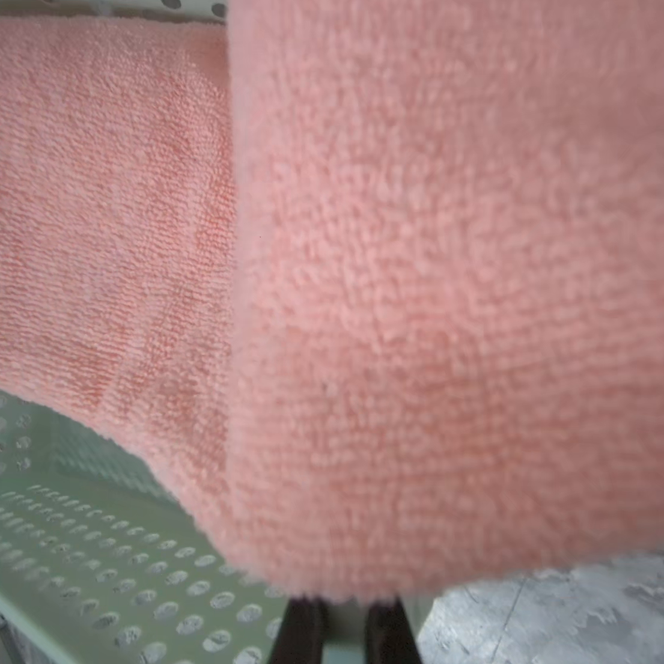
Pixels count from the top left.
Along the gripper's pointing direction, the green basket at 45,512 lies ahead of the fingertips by 4 inches.
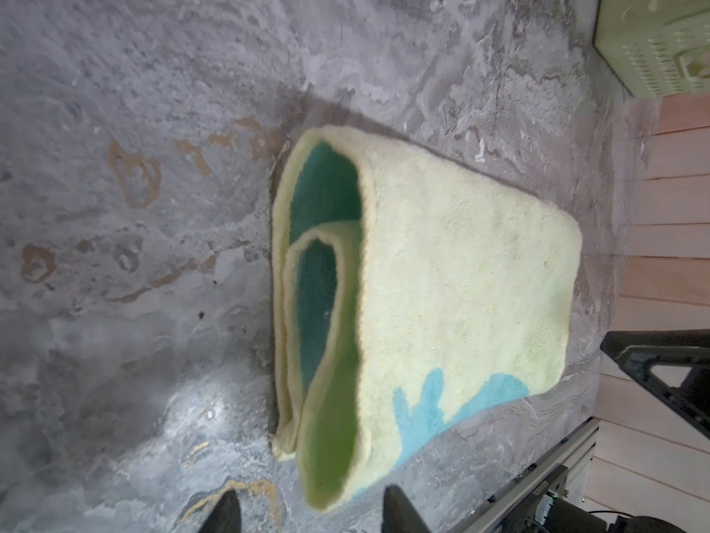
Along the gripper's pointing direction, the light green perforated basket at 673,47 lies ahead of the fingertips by 11 inches.
